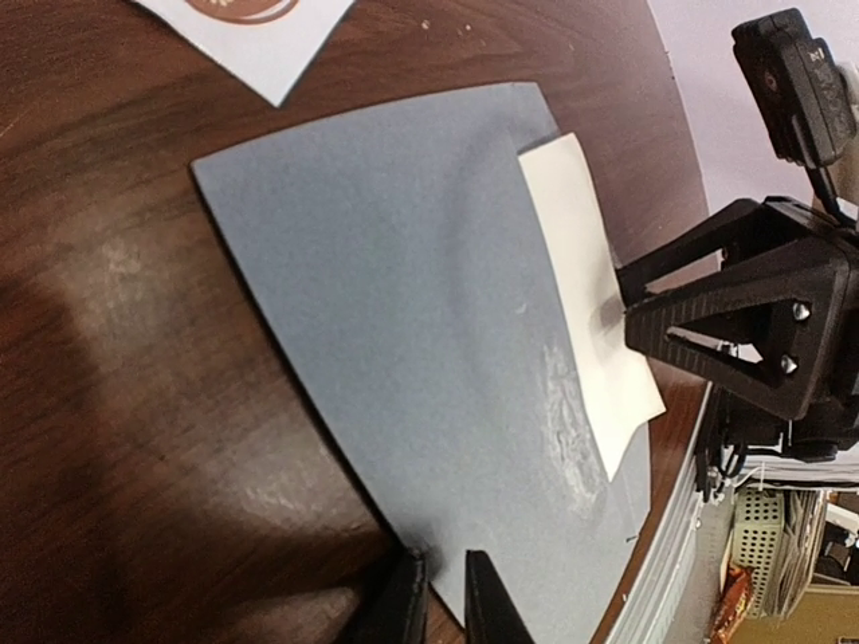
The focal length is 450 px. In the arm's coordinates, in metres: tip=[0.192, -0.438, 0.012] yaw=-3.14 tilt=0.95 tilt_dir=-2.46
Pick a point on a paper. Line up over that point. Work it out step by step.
Paper: pixel (619, 385)
Where the gripper would land: (428, 564)
Offset right in the picture ≈ 0.105 m
Offset up in the picture ≈ 0.042 m
Picture right, in the arm's axes = (cos(yaw), sin(yaw)) = (cos(-3.14), sin(-3.14)) = (-1.000, -0.002)
Picture up, in the arm's axes = (-sin(yaw), cos(yaw)) = (0.002, -1.000)
Move = offset right × picture right + offset up × picture up = 0.105 × (-1.000, -0.002) + 0.042 × (0.002, -1.000) = (-0.105, -0.042) m
Goal = tip + move = (0.192, -0.438) + (-0.105, -0.042) = (0.087, -0.480) m
Length of the move = √((-0.105)² + (-0.042)²) = 0.113 m
Already lined up (within 0.02 m)? 0.113 ≥ 0.02, so no
